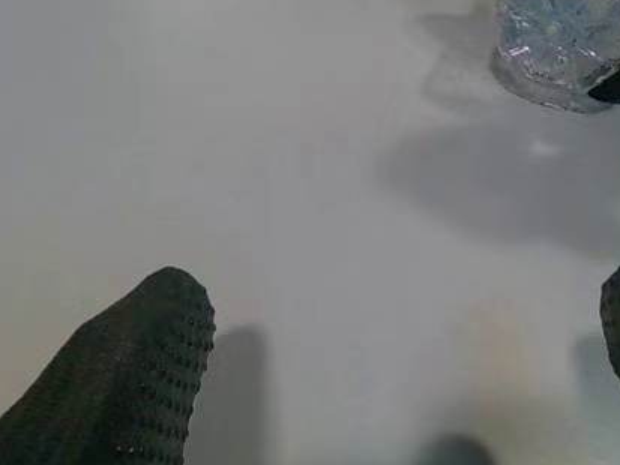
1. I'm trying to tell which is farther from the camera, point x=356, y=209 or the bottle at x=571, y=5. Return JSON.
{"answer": "bottle at x=571, y=5"}
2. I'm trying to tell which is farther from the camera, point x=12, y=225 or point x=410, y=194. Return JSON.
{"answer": "point x=410, y=194"}
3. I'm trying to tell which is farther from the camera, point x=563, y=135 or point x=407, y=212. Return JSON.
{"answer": "point x=563, y=135"}
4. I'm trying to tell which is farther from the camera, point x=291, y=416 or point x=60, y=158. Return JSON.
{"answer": "point x=60, y=158"}
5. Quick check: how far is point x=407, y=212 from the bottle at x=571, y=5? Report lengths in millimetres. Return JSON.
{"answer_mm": 101}
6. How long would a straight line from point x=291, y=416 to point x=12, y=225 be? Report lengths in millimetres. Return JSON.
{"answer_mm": 79}
